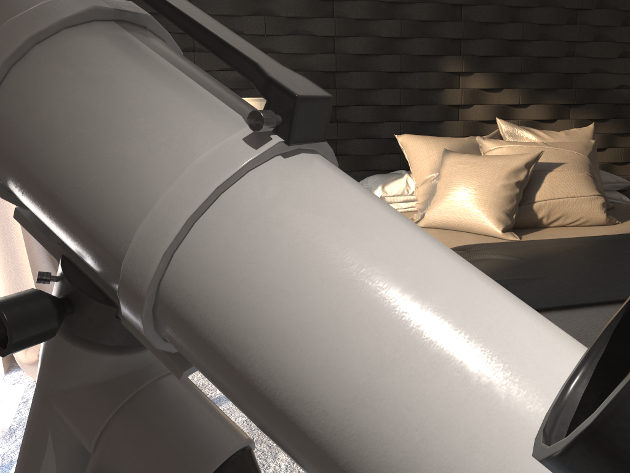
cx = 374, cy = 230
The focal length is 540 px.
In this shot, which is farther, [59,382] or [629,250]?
[629,250]

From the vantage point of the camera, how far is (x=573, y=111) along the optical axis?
366 centimetres

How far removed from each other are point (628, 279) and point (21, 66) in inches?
75.4

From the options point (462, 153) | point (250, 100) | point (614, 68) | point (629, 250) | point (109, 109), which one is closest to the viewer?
point (109, 109)

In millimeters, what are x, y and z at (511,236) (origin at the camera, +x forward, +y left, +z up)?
(2378, -602, -25)

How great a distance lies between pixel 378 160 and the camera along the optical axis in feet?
11.2

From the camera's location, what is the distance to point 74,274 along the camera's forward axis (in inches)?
9.8

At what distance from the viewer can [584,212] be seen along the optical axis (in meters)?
2.57

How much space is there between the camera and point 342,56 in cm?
320

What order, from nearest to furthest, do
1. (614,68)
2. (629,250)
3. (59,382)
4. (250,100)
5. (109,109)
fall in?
(109,109)
(59,382)
(629,250)
(250,100)
(614,68)

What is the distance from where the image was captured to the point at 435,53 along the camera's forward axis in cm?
331

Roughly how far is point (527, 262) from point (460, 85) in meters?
1.78

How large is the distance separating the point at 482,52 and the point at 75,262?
11.3 feet

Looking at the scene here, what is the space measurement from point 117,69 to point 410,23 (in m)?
3.28

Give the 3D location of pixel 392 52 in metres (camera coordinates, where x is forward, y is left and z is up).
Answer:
(3.30, -0.11, 1.09)

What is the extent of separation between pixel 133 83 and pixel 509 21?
11.7 ft

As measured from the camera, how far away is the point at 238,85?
3.10 m

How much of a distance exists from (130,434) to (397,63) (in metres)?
3.23

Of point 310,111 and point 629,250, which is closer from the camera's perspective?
point 310,111

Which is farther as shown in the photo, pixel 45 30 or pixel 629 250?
pixel 629 250

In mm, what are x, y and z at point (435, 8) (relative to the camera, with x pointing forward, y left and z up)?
(3254, -367, 1338)

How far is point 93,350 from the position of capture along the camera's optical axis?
257 mm

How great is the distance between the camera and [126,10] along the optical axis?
0.23 m
